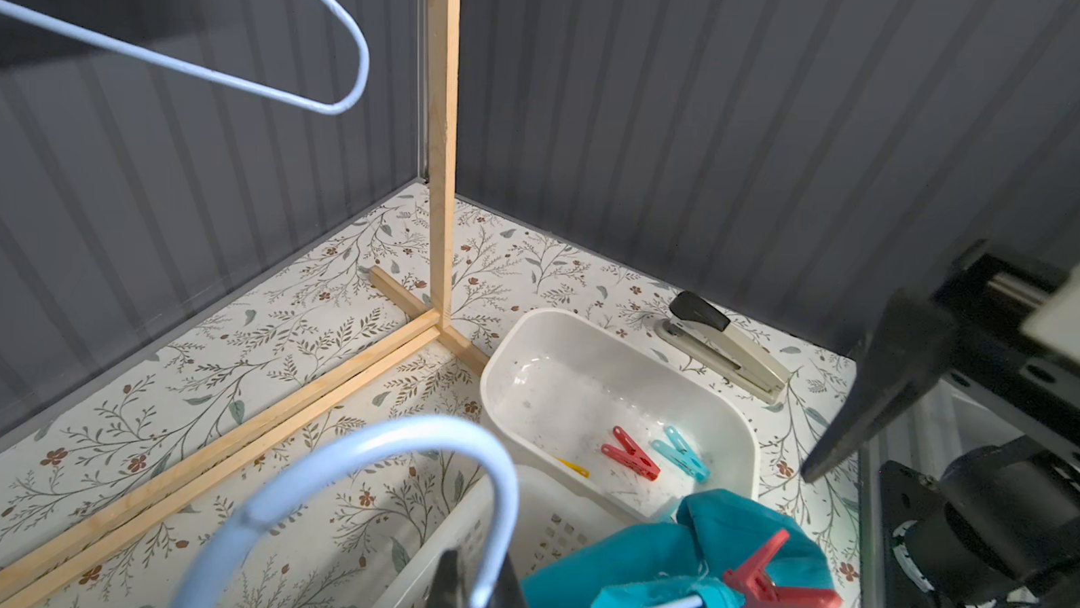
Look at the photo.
Prompt: For a 10 centimeters opening, is the stapler narrow enough?
(1) No (2) Yes
Response: 2

Prompt: What's the z-distance of the stapler from the camera?
(1) 30.4 centimeters (2) 55.3 centimeters
Response: 2

